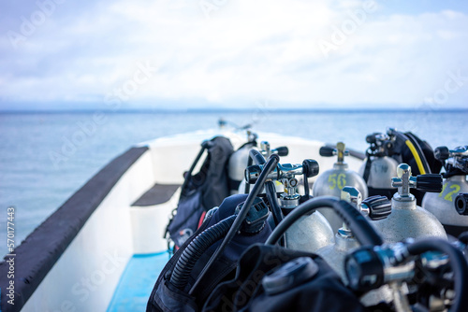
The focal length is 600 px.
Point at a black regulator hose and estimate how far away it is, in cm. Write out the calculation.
Location: (240, 216)
Endpoints: (191, 294), (277, 156)
Apparent size = sqrt((277 - 191)**2 + (294 - 156)**2) = 163 px
Real size ~ 32.0 cm
Distance from the camera = focal length * real size / apparent size = 600 * 32.0 / 163 = 117.8 cm
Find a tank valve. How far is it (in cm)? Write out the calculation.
Location: (414, 182)
Endpoints: (391, 182), (441, 183)
Apparent size = sqrt((441 - 391)**2 + (183 - 182)**2) = 50 px
Real size ~ 11.2 cm
Distance from the camera = focal length * real size / apparent size = 600 * 11.2 / 50 = 134.4 cm
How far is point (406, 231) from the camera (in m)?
1.28
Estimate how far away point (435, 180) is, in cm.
131.4
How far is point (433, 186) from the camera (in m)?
1.31
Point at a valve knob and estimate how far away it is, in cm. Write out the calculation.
Location: (377, 206)
Endpoints: (362, 202), (390, 211)
Apparent size = sqrt((390 - 362)**2 + (211 - 202)**2) = 29 px
Real size ~ 6.0 cm
Distance from the camera = focal length * real size / apparent size = 600 * 6.0 / 29 = 124.1 cm
